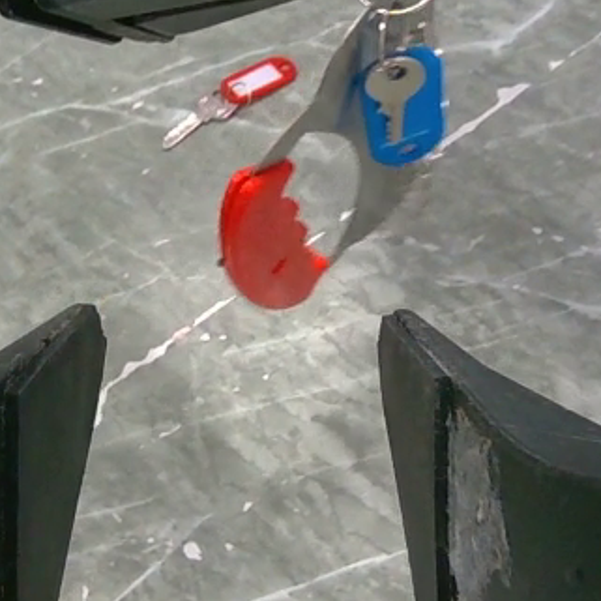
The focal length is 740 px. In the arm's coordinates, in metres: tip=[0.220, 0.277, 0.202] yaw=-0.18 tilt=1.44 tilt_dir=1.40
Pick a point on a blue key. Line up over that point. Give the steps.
Blue key: at (401, 92)
Going straight down, the gripper lands at: (292, 509)
Gap right in the image ≈ 0.035 m
Gap up in the image ≈ 0.054 m
Image right, in the arm's axes = (cos(yaw), sin(yaw)) = (cos(-0.18), sin(-0.18)) = (0.984, -0.179)
Image up, in the arm's axes = (-sin(yaw), cos(yaw)) = (0.179, 0.984)
Move = gap right × image right + gap up × image up = 0.035 × (0.984, -0.179) + 0.054 × (0.179, 0.984) = (0.044, 0.047) m
New position = tip + move = (0.220, 0.277) + (0.044, 0.047) = (0.264, 0.324) m
Length of the move = √(0.044² + 0.047²) = 0.064 m
Already lined up (within 0.02 m)? 0.064 ≥ 0.02, so no
